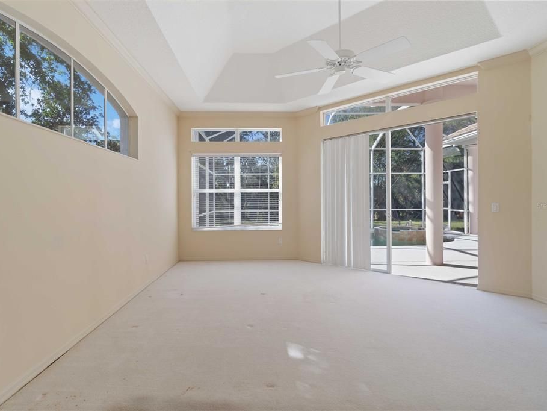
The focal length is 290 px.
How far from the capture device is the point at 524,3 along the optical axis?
112 inches

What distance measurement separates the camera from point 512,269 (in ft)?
12.4

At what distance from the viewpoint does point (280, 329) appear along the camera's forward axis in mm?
2699

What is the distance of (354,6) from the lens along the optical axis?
3.54m

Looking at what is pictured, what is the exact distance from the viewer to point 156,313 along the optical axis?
3057 millimetres

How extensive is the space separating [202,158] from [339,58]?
146 inches

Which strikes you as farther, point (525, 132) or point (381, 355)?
point (525, 132)

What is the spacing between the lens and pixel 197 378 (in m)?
1.94

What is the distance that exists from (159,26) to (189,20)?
0.46m

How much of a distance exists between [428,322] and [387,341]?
2.25 feet

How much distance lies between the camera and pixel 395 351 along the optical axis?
2316 mm

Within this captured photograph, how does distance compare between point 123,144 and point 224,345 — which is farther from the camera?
point 123,144

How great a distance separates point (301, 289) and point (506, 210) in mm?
2758

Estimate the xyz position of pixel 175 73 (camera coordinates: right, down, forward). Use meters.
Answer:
(-1.30, -1.74, 3.84)

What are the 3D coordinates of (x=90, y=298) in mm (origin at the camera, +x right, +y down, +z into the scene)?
(-1697, 861, 2663)

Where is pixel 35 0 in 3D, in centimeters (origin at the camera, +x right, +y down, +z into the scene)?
(-170, -146, 204)

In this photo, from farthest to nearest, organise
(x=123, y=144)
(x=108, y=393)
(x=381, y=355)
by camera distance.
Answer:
(x=123, y=144)
(x=381, y=355)
(x=108, y=393)

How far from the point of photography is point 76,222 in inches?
96.5

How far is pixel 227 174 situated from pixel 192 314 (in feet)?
11.0

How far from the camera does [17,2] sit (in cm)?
191

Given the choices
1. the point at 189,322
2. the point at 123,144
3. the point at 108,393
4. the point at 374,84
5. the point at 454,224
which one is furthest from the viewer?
the point at 454,224

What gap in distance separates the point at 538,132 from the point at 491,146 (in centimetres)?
45

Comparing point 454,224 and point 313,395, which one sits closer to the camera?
point 313,395
